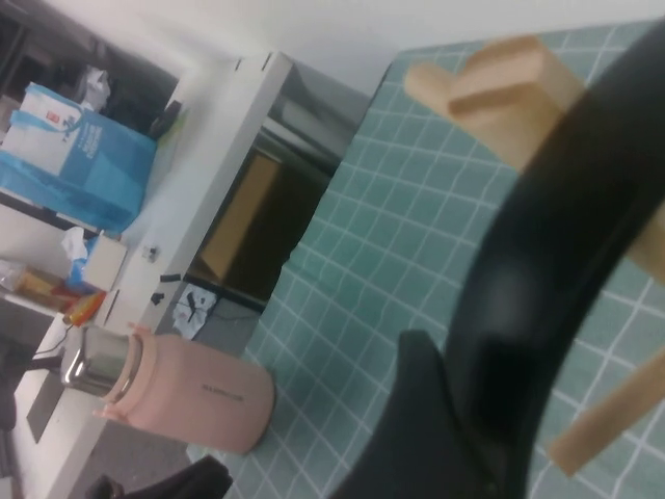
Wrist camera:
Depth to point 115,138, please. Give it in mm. approximately 1315 millimeters
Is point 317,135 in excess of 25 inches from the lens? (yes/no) yes
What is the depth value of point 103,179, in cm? approximately 128.2 centimeters
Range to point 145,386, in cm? approximately 62.8 centimeters
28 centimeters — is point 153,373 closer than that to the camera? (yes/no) no
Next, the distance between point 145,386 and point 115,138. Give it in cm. approximately 82.3 centimeters
